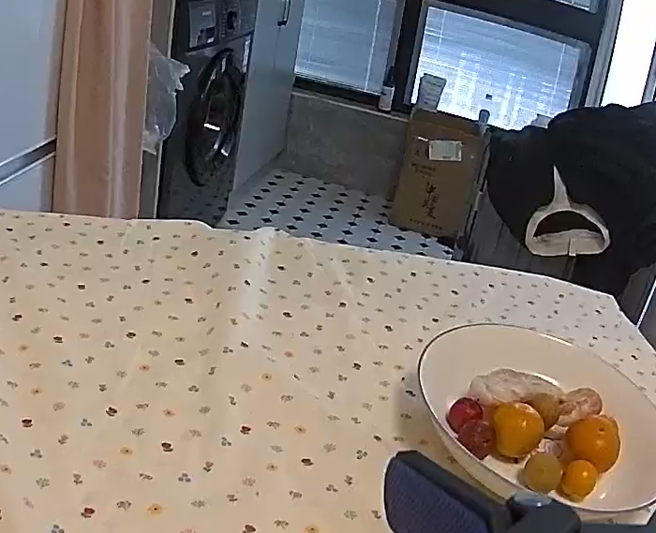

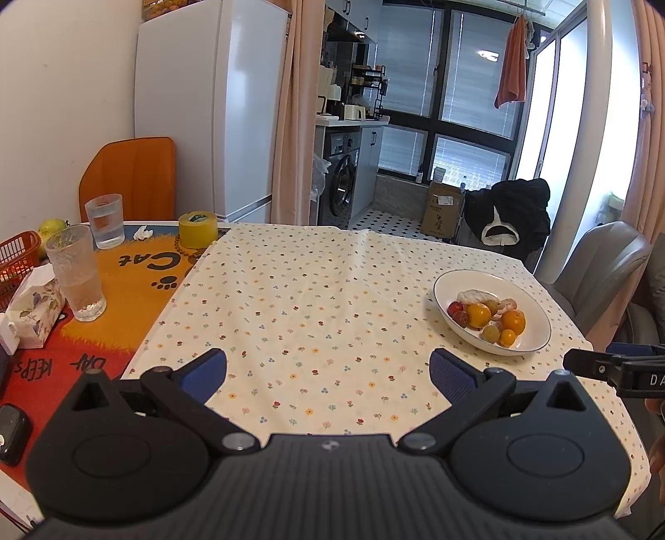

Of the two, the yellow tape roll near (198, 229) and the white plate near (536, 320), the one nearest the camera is the white plate.
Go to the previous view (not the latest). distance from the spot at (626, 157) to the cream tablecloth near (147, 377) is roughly 1.2 m
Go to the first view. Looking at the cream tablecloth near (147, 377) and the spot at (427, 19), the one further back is the spot at (427, 19).
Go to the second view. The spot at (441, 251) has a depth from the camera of 0.7 m.
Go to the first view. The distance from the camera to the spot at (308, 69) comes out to 3.0 m.
